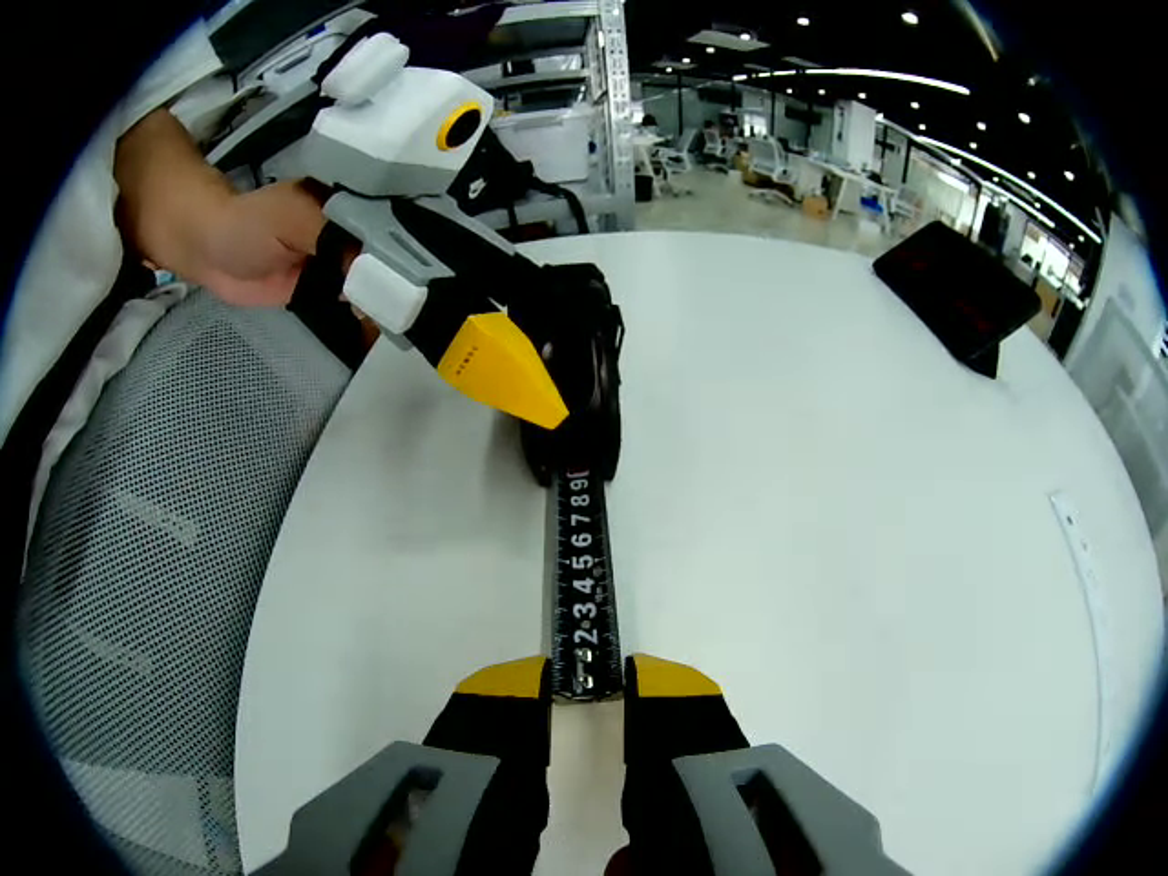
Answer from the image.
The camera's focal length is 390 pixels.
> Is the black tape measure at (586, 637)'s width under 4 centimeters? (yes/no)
Yes
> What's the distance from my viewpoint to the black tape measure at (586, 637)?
0.119 meters
